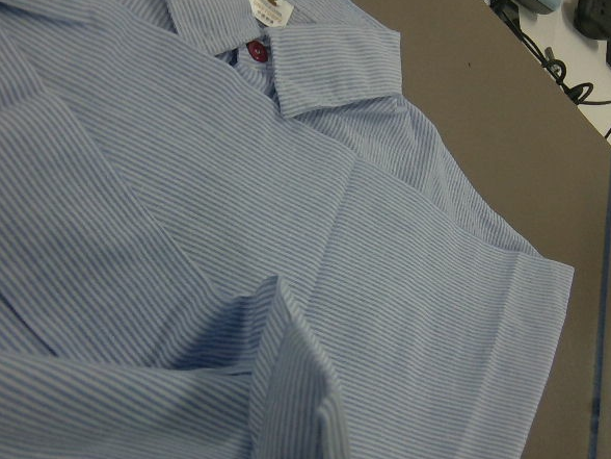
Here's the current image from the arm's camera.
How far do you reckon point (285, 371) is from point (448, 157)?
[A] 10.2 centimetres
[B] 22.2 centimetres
B

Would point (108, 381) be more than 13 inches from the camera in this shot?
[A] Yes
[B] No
B

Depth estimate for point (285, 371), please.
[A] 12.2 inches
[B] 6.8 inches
B

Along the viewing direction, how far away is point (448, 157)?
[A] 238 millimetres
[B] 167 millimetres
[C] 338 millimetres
C

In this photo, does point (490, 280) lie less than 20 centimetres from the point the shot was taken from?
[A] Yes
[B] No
B

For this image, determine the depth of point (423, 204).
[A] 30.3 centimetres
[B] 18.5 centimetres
A

